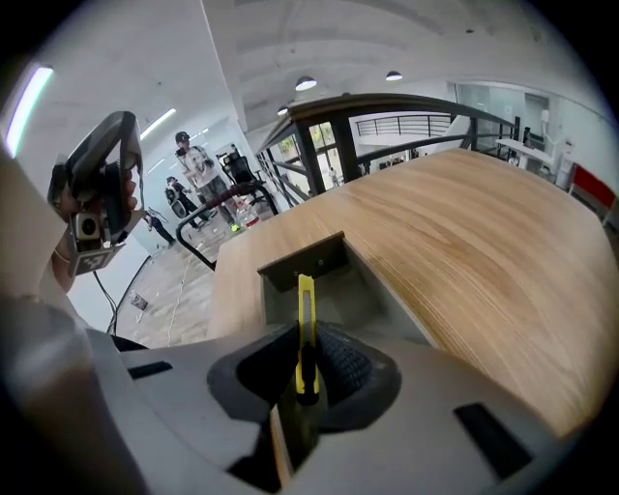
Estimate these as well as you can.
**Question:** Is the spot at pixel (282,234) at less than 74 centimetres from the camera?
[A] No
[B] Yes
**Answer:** [B] Yes

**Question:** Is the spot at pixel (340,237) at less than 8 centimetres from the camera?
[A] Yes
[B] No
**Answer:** [B] No

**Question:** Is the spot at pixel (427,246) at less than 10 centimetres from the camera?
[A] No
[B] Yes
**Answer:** [A] No

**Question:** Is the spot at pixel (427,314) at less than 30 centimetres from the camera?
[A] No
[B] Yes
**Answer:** [B] Yes

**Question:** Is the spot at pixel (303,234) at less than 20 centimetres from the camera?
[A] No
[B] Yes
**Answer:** [A] No

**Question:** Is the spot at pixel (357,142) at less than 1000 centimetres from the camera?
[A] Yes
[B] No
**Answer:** [A] Yes

